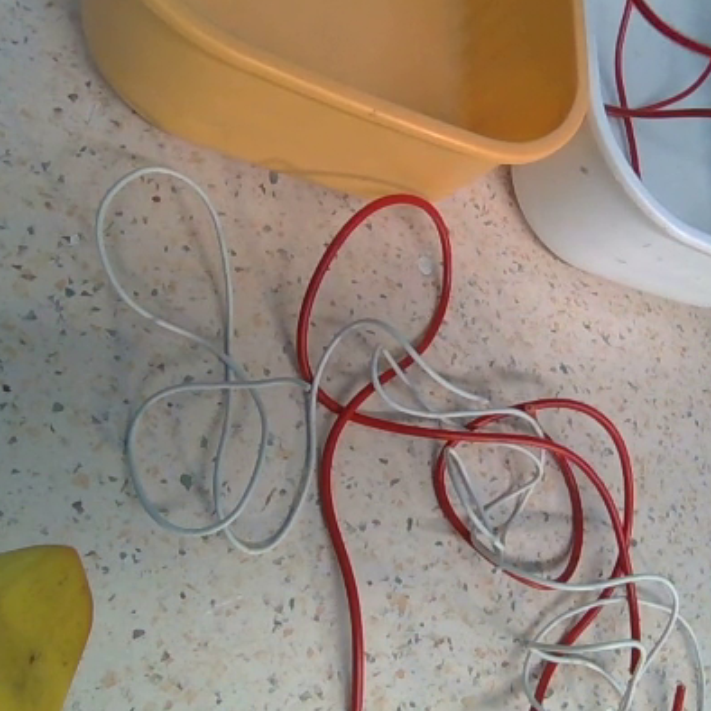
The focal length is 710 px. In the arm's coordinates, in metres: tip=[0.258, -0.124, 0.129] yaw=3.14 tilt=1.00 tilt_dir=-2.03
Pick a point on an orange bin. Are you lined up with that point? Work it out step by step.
Orange bin: at (370, 47)
Where the gripper would land if lowered vertically: (184, 597)
Error right in the picture ≈ 0.043 m
Error up in the picture ≈ 0.203 m
Picture right, in the arm's axes = (cos(yaw), sin(yaw)) = (cos(3.14), sin(3.14)) = (-1.000, 0.002)
Picture up, in the arm's axes = (-sin(yaw), cos(yaw)) = (-0.002, -1.000)
Move = error right × picture right + error up × picture up = 0.043 × (-1.000, 0.002) + 0.203 × (-0.002, -1.000) = (-0.043, -0.203) m
Target = tip + move = (0.258, -0.124) + (-0.043, -0.203) = (0.215, -0.327) m
Length of the move = √((-0.043)² + (-0.203)²) = 0.208 m
Lined up (within 0.02 m)? 0.208 ≥ 0.02, so no
